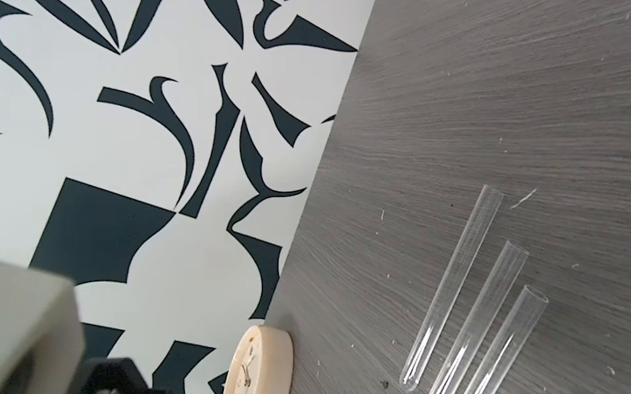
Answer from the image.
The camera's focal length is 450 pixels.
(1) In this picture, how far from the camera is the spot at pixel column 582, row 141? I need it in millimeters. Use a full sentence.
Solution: From the viewpoint of this photo, the spot at pixel column 582, row 141 is 248mm away.
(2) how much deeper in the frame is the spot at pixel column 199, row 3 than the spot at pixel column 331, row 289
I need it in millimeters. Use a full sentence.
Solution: From the camera, the spot at pixel column 199, row 3 is more distant than the spot at pixel column 331, row 289 by 153mm.
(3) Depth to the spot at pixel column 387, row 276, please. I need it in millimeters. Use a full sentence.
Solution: The z-distance from the camera to the spot at pixel column 387, row 276 is 424mm.
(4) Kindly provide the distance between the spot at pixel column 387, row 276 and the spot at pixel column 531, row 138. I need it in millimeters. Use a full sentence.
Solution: Taking depth into account, the spot at pixel column 387, row 276 and the spot at pixel column 531, row 138 are 190mm apart.
